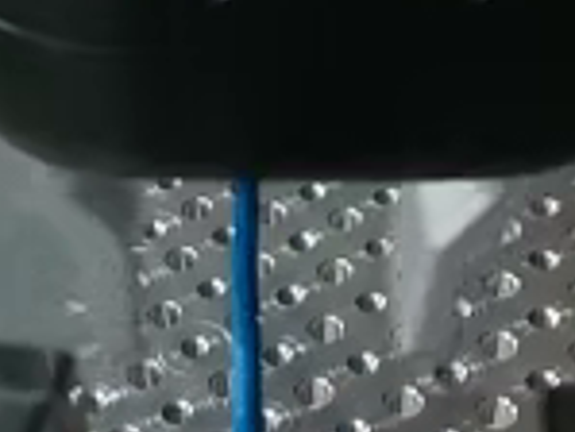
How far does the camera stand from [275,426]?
25.9 centimetres

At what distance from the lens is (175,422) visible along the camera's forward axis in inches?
10.22

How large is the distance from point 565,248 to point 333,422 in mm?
82

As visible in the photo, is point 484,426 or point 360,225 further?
point 360,225

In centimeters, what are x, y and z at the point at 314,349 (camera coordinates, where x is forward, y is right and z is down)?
(27.3, 0.6, 3.1)

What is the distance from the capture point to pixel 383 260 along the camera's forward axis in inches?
11.79

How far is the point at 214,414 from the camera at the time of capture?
10.20 inches

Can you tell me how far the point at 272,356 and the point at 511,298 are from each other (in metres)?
0.060

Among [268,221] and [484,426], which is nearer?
[484,426]

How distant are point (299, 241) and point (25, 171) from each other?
0.280 feet

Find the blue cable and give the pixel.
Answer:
(241, 298)

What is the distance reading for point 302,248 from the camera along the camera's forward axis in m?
0.305

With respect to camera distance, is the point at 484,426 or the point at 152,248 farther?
the point at 152,248

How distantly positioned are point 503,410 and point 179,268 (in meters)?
0.089

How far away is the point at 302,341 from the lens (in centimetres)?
27.4

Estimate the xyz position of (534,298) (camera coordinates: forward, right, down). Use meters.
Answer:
(0.289, 0.059, 0.020)

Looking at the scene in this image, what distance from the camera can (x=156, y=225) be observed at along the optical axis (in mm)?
313

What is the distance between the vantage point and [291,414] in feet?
0.852
